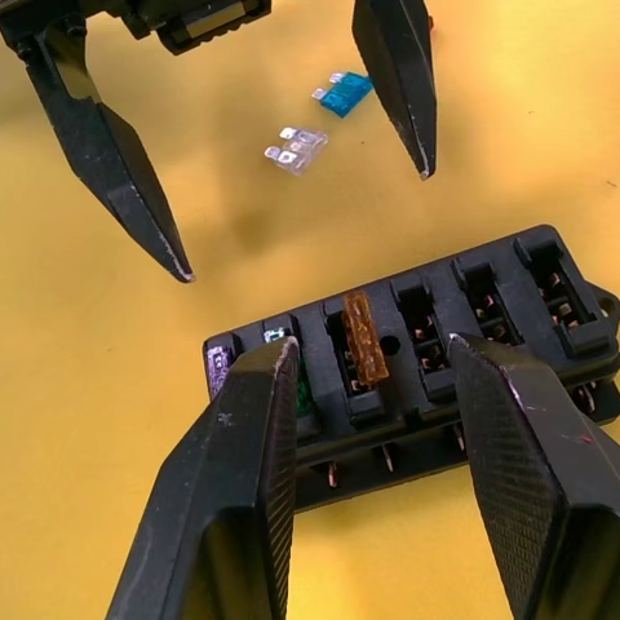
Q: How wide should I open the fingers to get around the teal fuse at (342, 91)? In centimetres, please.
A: 1.9
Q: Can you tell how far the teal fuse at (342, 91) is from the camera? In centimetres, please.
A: 18.8
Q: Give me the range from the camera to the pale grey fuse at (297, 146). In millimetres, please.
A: 186
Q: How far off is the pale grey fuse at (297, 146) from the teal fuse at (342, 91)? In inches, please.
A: 1.1
